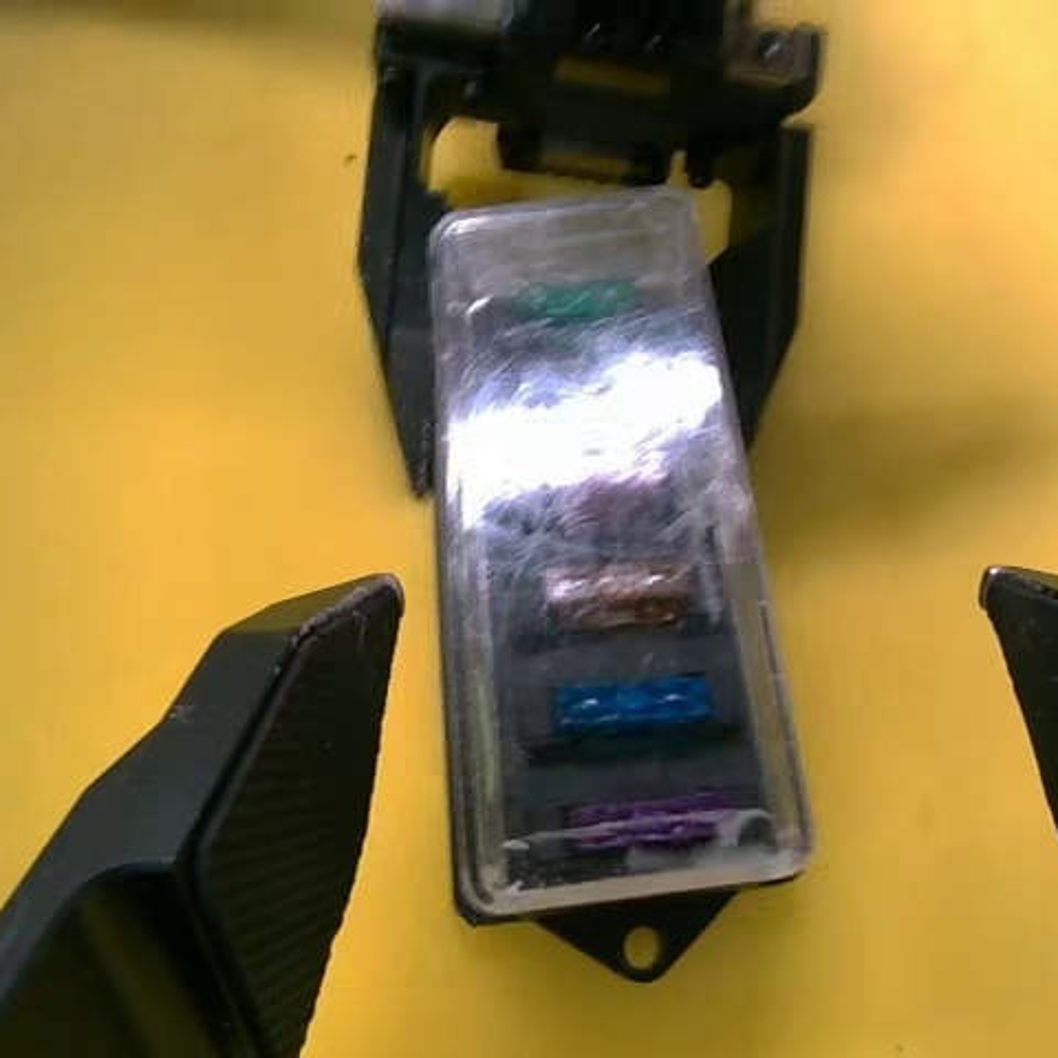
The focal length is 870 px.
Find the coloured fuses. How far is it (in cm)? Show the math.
Position in the image: (622, 706)
Opposite edges: (556, 713), (711, 698)
Apparent size = √((711 - 556)² + (713 - 698)²) = 156 px
True size ≈ 2.1 cm
Distance from the camera = focal length · true size / apparent size = 870 · 2.1 / 156 = 11.7 cm
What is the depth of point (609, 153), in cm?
17.0
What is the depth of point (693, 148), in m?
0.169
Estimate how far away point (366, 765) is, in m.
0.090
